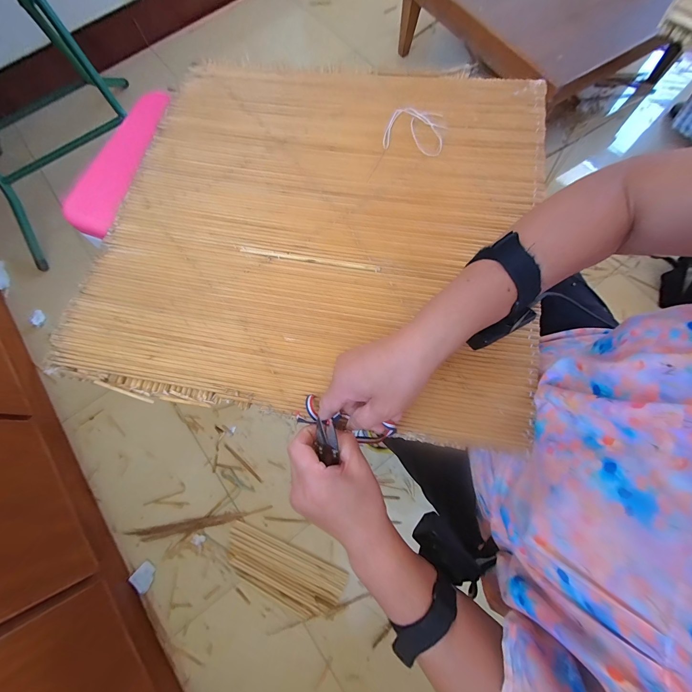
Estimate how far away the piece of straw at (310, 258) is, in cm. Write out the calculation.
Edges: (239, 249), (380, 270)
Physical size ≈ 17.7 cm
Size in the image = √((380 - 239)² + (270 - 249)²) = 143 px
Focal length ≈ 300 px
Distance = focal length × physical size / size in the image = 300 × 17.7 / 143 = 37.1 cm
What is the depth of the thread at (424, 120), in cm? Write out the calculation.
Edges: (384, 129), (444, 138)
Physical size ≈ 8.3 cm
Size in the image = √((444 - 384)² + (138 - 129)²) = 61 px
Distance = focal length × physical size / size in the image = 300 × 8.3 / 61 = 40.8 cm
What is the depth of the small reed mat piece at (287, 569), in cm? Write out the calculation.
Edges: (227, 547), (340, 601)
Physical size ≈ 27.2 cm
Size in the image = √((340 - 227)² + (601 - 547)²) = 125 px
Distance = focal length × physical size / size in the image = 300 × 27.2 / 125 = 65.3 cm
